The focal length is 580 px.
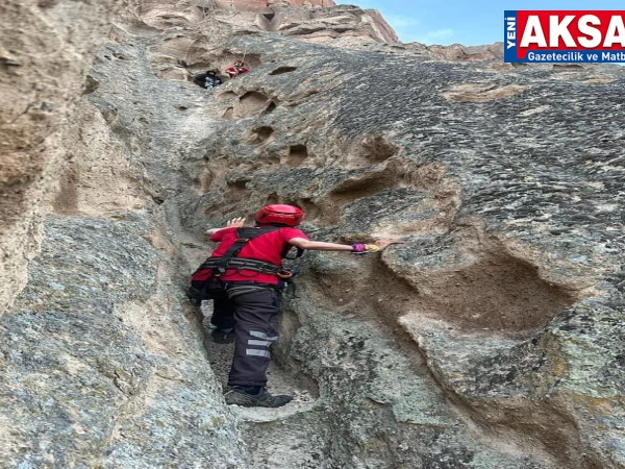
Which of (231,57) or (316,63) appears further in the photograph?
(231,57)

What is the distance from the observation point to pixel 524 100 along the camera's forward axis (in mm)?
7259

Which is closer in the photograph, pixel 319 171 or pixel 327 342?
pixel 327 342

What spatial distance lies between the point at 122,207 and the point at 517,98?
4987 millimetres

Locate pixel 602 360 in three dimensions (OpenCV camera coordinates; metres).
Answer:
(1.84, 0.80, 3.66)

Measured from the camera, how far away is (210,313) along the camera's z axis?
21.8 ft

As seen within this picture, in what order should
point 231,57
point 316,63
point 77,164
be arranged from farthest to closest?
point 231,57, point 316,63, point 77,164

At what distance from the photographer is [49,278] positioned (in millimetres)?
4192

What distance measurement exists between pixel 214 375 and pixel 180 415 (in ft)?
2.96

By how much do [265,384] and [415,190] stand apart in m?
2.53

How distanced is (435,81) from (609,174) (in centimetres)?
371

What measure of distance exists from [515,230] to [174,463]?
3140 millimetres

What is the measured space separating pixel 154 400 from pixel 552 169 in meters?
4.11

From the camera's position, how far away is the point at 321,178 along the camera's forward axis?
7.22 metres

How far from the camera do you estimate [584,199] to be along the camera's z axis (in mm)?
4947

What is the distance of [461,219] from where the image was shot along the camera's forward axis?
5.24 m

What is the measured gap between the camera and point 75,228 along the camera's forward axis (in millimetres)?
5214

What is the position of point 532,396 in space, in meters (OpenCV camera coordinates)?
(1.45, 1.06, 3.79)

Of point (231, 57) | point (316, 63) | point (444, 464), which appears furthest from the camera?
point (231, 57)

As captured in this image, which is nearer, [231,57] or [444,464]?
[444,464]

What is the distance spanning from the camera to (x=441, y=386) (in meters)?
4.36

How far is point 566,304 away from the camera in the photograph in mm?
4264

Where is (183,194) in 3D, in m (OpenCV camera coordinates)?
(-2.15, -0.67, 9.85)
